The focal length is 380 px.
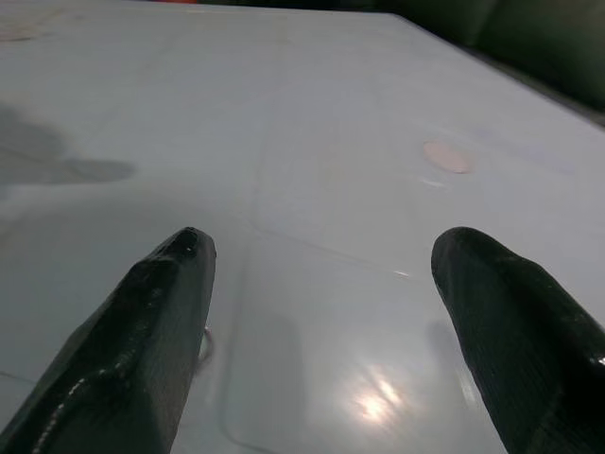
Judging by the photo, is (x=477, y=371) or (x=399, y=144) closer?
(x=477, y=371)

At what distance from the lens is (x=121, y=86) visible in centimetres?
26.7

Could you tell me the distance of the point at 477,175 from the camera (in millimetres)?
311

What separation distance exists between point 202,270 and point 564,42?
3.501 ft

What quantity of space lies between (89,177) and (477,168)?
0.29 metres

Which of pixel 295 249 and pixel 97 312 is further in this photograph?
pixel 295 249

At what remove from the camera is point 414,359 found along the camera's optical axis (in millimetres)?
168

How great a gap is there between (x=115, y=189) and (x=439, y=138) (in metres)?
0.27

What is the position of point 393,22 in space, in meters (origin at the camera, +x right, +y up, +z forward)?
(0.199, 0.426, 0.816)

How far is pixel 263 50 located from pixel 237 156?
196mm

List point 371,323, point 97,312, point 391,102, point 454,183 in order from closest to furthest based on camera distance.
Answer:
point 97,312, point 371,323, point 454,183, point 391,102

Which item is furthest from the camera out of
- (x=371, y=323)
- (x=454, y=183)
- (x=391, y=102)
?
(x=391, y=102)

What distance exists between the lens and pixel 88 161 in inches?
8.07

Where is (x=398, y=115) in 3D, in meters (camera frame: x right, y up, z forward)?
(0.091, 0.099, 0.357)

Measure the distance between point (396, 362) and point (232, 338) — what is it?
7.1cm

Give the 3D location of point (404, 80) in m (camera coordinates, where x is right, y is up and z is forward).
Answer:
(0.118, 0.161, 0.436)

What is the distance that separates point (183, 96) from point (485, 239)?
251 millimetres

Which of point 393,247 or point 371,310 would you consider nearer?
point 371,310

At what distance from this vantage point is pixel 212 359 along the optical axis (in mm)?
145

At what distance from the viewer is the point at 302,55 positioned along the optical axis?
40.9 cm

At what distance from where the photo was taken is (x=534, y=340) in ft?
0.21

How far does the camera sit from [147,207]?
0.19 m

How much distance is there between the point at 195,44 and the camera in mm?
353
